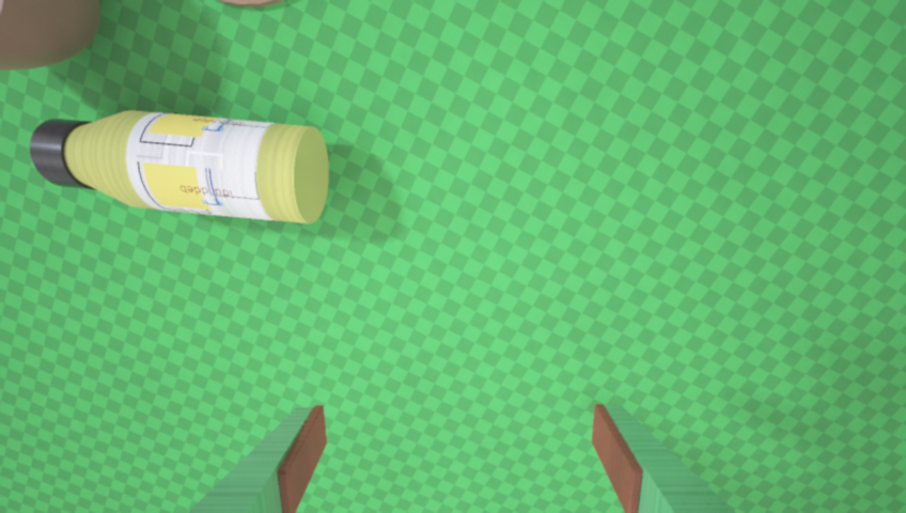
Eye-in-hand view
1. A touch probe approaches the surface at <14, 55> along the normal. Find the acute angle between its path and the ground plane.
3°.
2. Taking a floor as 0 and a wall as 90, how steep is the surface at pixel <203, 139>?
37°.
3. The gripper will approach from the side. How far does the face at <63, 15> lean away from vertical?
9°.
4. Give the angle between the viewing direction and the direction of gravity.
16°.
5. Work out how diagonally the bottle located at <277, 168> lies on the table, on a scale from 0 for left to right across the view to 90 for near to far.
5°.
